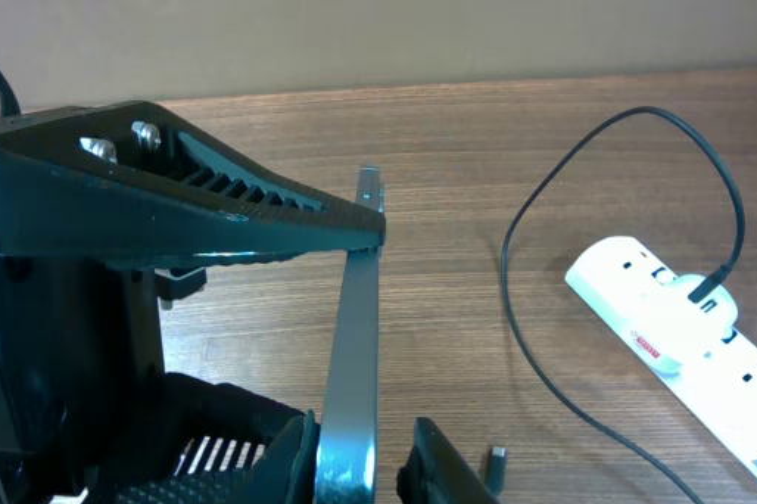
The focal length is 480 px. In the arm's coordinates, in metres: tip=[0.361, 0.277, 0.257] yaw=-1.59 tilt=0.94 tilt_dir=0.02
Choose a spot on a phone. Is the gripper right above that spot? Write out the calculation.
Phone: pixel (355, 339)
Going straight down, the gripper lands at: (361, 439)
Gap right in the image: about -0.001 m
Gap up in the image: about 0.018 m
Image right, in the arm's axes = (cos(yaw), sin(yaw)) = (cos(-1.59), sin(-1.59)) = (-0.019, -1.000)
Image up, in the arm's axes = (-sin(yaw), cos(yaw)) = (1.000, -0.019)
Move = gap right * image right + gap up * image up = -0.001 * (-0.019, -1.000) + 0.018 * (1.000, -0.019) = (0.018, 0.001) m
Target = tip + move = (0.361, 0.277) + (0.018, 0.001) = (0.379, 0.278) m
Length of the move = sqrt(0.018^2 + 0.001^2) = 0.018 m
Lined up (within 0.02 m)? 0.018 < 0.02, so yes
